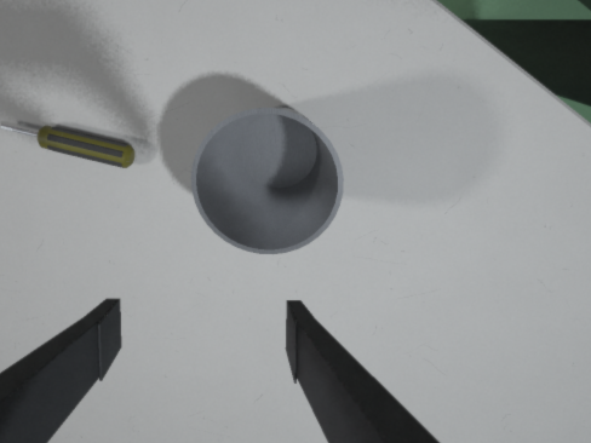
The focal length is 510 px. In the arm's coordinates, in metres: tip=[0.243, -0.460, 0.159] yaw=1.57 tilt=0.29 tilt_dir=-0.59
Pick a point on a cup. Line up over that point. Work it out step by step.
Cup: pixel (267, 180)
Where the gripper would land: (270, 157)
Error right in the picture ≈ -0.002 m
Error up in the picture ≈ -0.017 m
Picture right, in the arm's axes = (cos(yaw), sin(yaw)) = (cos(1.57), sin(1.57)) = (0.001, 1.000)
Picture up, in the arm's axes = (-sin(yaw), cos(yaw)) = (-1.000, 0.001)
Move = error right · picture right + error up · picture up = -0.002 · (0.001, 1.000) + (-0.017) · (-1.000, 0.001) = (0.017, -0.002) m
Target = tip + move = (0.243, -0.460) + (0.017, -0.002) = (0.260, -0.462) m
Length of the move = √(0.017² + (-0.002)²) = 0.017 m
Lined up before moving (within 0.02 m)? 0.017 < 0.02, so yes
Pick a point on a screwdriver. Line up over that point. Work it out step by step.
Screwdriver: pixel (81, 145)
Where the gripper would land: (270, 157)
Error right in the picture ≈ -0.137 m
Error up in the picture ≈ 0.007 m
Picture right, in the arm's axes = (cos(yaw), sin(yaw)) = (cos(1.57), sin(1.57)) = (0.001, 1.000)
Picture up, in the arm's axes = (-sin(yaw), cos(yaw)) = (-1.000, 0.001)
Move = error right · picture right + error up · picture up = -0.137 · (0.001, 1.000) + 0.007 · (-1.000, 0.001) = (-0.007, -0.137) m
Target = tip + move = (0.243, -0.460) + (-0.007, -0.137) = (0.236, -0.597) m
Length of the move = √((-0.007)² + (-0.137)²) = 0.137 m
Lined up before moving (within 0.02 m)? 0.137 ≥ 0.02, so no
